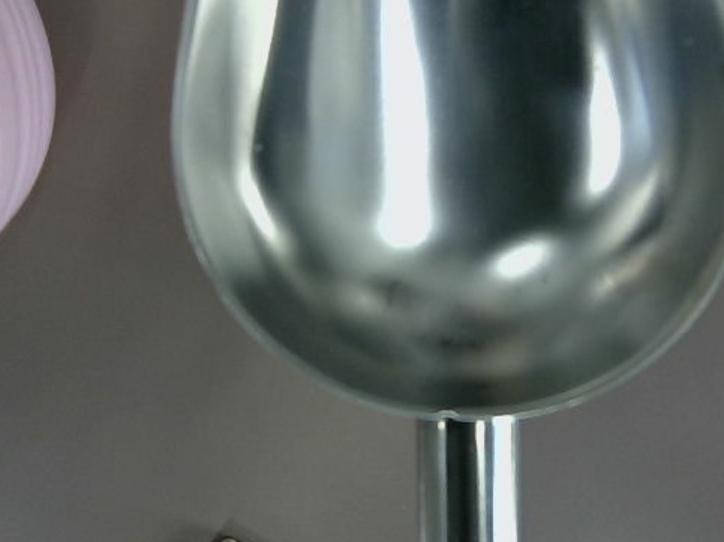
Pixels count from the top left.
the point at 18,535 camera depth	47.3cm
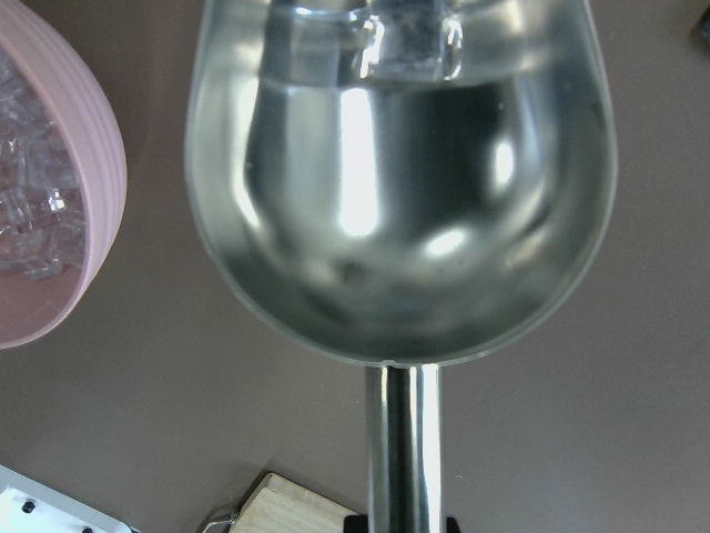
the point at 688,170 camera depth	27.8cm
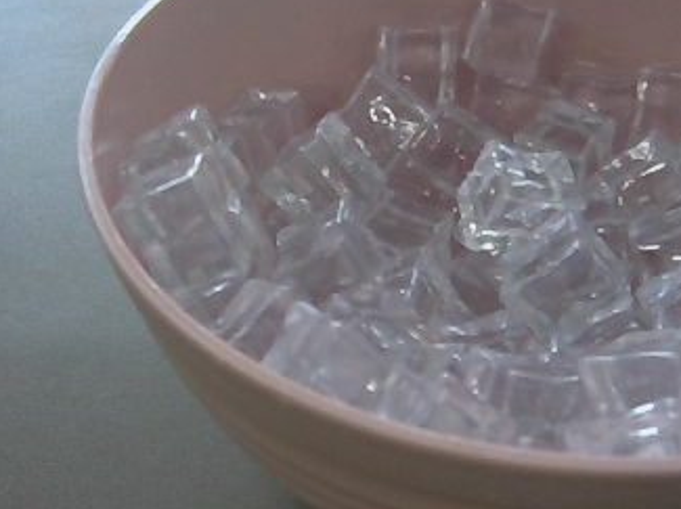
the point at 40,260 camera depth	31.8cm
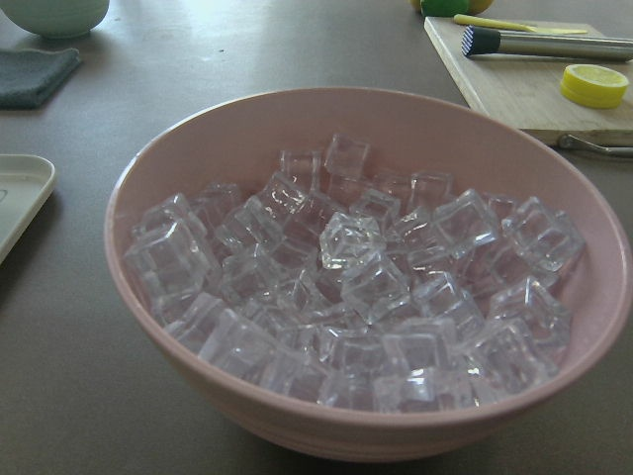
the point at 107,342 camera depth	24.2cm
